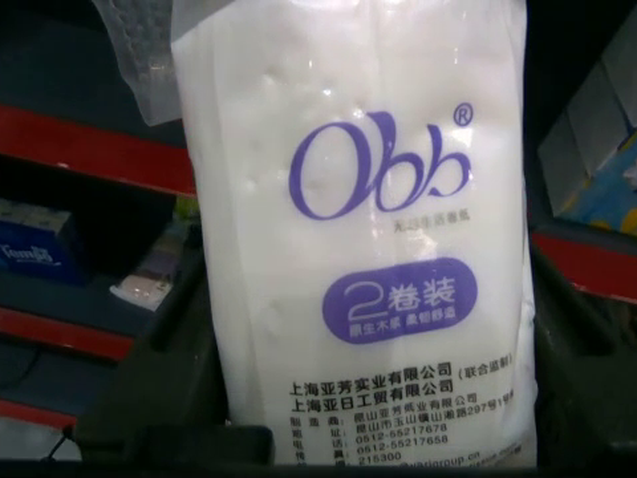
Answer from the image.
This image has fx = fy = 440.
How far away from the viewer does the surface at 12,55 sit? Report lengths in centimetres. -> ~39.2cm
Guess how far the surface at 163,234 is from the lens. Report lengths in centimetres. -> ~77.9cm
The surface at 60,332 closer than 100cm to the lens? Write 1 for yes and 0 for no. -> 1
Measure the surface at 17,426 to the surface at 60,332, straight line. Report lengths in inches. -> ~20.2in
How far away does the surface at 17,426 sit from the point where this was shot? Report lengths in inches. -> ~39.8in
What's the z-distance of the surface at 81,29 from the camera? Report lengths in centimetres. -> ~42.8cm
